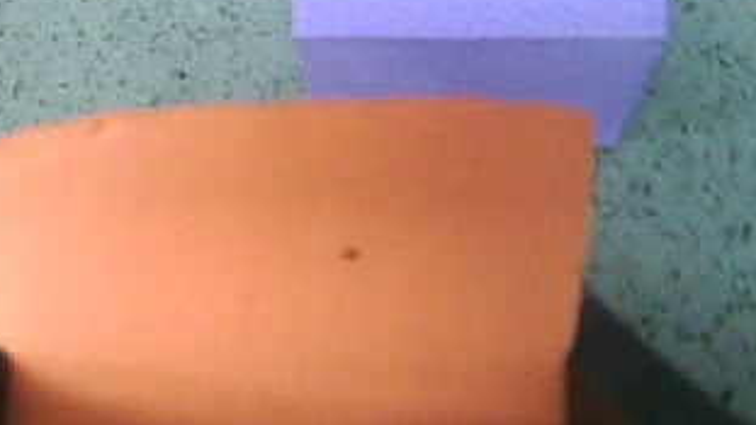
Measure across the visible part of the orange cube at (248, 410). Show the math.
Physical size ~ 4.6 cm
Edge pixels: (8, 410), (565, 410)
Size in pixels = 565 - 8 = 557 px
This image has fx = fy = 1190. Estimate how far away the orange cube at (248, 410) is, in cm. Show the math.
Depth = focal length * physical size / size in pixels = 1190 * 4.6 / 557 = 9.8 cm
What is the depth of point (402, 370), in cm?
9.7
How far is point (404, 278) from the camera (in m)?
0.10
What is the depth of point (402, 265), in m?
0.10
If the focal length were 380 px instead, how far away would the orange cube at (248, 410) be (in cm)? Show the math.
Depth = focal length * physical size / size in pixels = 380 * 4.6 / 557 = 3.1 cm
